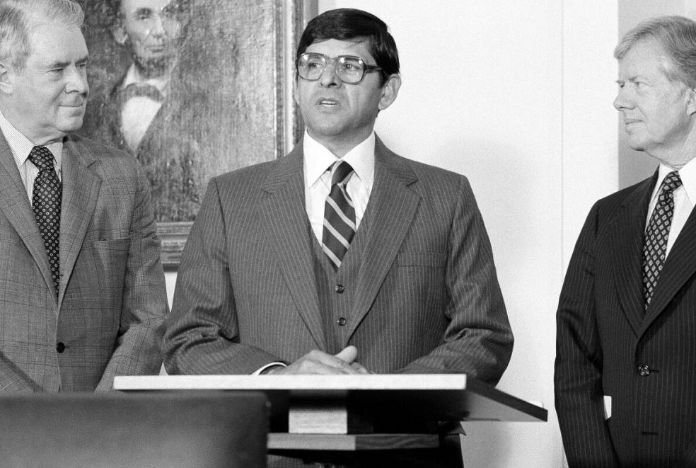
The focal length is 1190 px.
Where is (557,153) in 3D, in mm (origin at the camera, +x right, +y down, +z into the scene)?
(670, -258, 3802)

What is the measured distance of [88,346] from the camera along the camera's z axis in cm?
308

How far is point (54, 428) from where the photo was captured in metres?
1.31

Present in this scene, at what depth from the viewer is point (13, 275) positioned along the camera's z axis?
3.02 meters

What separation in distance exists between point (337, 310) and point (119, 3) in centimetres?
202

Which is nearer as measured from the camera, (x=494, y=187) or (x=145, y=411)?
(x=145, y=411)

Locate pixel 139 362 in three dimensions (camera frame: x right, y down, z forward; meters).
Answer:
(-0.55, 0.34, 3.11)

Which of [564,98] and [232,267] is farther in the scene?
[564,98]

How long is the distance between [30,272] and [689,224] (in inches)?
64.8

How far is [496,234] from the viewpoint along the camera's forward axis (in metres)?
3.88

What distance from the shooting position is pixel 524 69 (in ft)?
12.7

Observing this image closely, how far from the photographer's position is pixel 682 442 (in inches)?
107

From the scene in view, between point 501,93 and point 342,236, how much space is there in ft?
4.58

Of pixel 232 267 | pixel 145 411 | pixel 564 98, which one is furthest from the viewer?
pixel 564 98

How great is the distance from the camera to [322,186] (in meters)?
2.80

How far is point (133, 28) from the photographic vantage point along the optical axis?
416 centimetres

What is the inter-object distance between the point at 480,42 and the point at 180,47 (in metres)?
1.03

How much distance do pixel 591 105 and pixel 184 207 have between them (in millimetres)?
1412

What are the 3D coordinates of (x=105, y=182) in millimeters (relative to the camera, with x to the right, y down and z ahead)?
(-663, -141, 3238)

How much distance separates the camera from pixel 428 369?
7.92 feet

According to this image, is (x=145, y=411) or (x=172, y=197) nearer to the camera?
(x=145, y=411)

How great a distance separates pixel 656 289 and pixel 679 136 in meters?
0.43

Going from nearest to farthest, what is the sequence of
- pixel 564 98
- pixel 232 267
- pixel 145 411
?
pixel 145 411, pixel 232 267, pixel 564 98
